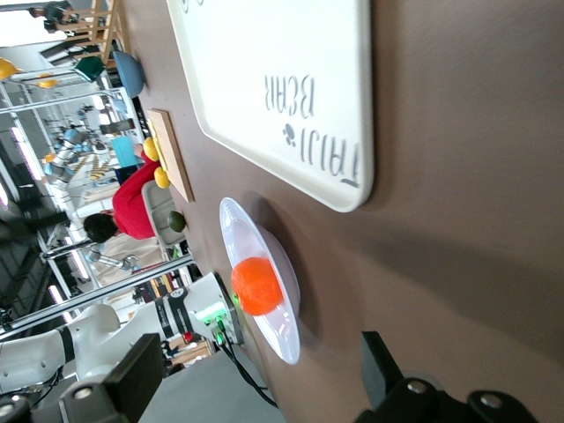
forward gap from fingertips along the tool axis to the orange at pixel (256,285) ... 232 mm
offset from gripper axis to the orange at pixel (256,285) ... left: 19 mm / down: 52 mm
